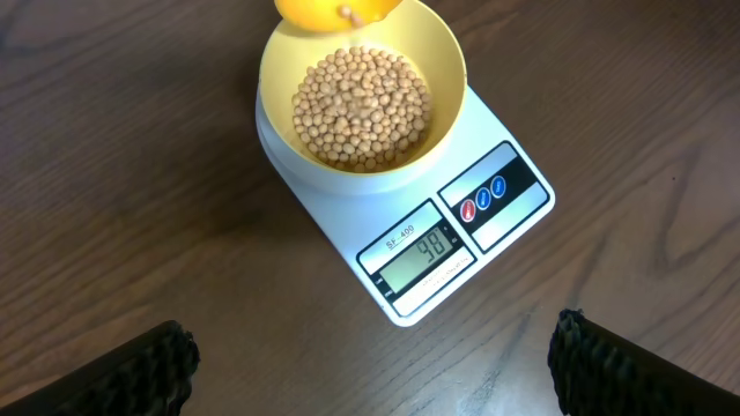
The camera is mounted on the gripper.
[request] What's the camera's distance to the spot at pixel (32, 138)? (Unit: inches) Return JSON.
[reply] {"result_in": 11.4}
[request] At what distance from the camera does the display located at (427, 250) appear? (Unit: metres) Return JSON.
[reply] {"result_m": 0.263}
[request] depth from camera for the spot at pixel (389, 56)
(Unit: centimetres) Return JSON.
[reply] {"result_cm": 26.3}
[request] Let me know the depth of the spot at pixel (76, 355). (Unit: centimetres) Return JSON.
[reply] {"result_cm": 25.9}
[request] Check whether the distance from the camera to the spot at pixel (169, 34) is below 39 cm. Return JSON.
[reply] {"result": true}
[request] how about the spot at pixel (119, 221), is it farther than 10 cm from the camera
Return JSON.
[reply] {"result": true}
